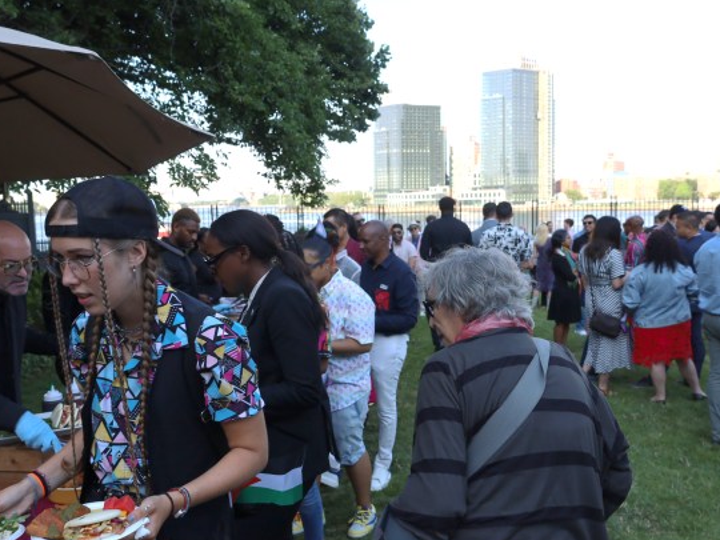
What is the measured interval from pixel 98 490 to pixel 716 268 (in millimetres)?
5617

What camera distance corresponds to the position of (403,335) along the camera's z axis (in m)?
5.90

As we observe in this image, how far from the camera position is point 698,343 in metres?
9.26

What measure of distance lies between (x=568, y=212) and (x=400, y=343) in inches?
1995

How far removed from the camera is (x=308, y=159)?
1342cm

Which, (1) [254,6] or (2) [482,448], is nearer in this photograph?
(2) [482,448]

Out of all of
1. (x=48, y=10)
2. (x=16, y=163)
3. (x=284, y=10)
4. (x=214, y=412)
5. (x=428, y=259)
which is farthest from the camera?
(x=284, y=10)

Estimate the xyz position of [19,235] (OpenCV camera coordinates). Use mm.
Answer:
(-1519, -155, 3228)

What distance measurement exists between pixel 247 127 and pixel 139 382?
35.7 feet

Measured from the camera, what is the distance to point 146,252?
2007 millimetres

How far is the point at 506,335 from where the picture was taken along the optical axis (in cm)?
211

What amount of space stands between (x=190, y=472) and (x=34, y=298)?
1023cm

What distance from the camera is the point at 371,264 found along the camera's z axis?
6.11 meters

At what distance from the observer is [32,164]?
3973mm

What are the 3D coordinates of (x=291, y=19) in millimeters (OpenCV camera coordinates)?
(-1252, -4553, 13454)

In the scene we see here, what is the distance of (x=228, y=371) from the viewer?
1.96 meters

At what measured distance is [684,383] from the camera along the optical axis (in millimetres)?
9346

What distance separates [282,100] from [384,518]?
1082 cm

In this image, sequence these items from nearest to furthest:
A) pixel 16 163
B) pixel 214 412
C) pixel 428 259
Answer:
pixel 214 412, pixel 16 163, pixel 428 259

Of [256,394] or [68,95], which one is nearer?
[256,394]

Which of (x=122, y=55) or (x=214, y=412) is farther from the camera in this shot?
(x=122, y=55)

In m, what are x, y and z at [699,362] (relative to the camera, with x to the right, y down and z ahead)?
(4.21, 1.15, 9.41)

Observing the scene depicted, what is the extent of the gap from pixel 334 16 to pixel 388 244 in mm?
14568
